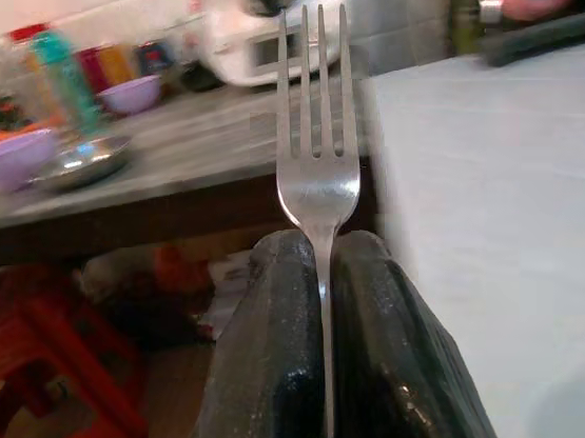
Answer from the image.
the point at 561,181 compared to the silver metal fork at 317,157, nearer:
the silver metal fork at 317,157
the point at 176,182 depth estimate:
50.9 centimeters
sensor-to-point at 205,192 distance:
51.7 centimeters
camera proximity the point at 394,289 vs the point at 20,274:
the point at 394,289
